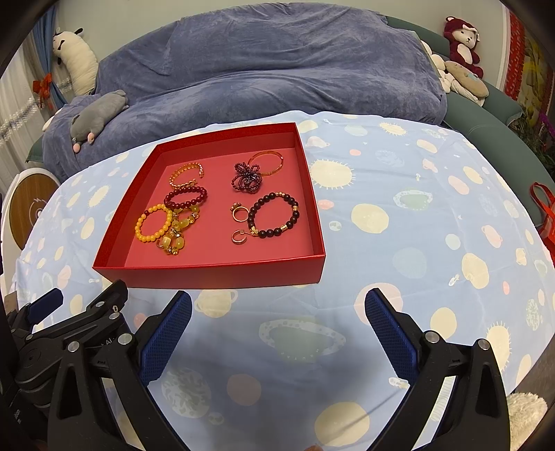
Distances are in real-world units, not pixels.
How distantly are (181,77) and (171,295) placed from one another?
4.193 feet

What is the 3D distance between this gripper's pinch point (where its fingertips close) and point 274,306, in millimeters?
64

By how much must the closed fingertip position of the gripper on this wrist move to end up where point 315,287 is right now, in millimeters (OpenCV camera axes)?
(33, 14, 65)

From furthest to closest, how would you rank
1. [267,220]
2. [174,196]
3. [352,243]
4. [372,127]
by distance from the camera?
[372,127] > [174,196] > [267,220] > [352,243]

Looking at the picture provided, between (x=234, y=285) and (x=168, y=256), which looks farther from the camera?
(x=168, y=256)

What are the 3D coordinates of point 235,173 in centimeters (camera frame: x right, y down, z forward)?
(-6.4, -8.8, 30.4)

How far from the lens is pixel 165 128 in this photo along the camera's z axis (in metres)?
0.733

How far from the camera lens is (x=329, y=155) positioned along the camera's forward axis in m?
0.316

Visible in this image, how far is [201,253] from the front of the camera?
0.741 ft

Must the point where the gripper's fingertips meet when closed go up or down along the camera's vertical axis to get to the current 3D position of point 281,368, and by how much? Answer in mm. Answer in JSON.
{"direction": "down", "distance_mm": 75}

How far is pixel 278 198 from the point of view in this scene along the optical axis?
0.266 metres

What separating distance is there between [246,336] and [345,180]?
0.228 m

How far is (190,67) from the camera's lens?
873 mm

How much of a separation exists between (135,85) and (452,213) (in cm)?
165.5

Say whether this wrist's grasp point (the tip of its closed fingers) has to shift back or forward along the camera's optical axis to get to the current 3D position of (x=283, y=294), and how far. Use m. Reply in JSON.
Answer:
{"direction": "forward", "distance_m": 0.063}

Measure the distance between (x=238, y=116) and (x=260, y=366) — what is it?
2.752ft

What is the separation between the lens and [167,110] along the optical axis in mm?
728

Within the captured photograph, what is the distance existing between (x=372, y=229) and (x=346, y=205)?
45mm

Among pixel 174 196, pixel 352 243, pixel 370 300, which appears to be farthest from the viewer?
pixel 174 196

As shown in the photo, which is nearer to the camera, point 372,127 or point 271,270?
point 271,270

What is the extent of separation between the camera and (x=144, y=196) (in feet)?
0.907

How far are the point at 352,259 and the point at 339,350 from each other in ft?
0.300

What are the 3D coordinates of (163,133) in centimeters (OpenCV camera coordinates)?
(-48.4, -42.2, 74.0)

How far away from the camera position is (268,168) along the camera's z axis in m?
0.305

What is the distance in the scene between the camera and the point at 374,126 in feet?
1.237

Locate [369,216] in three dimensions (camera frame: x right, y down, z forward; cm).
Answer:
(10.8, -2.0, 23.8)

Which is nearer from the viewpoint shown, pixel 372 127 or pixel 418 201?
pixel 418 201
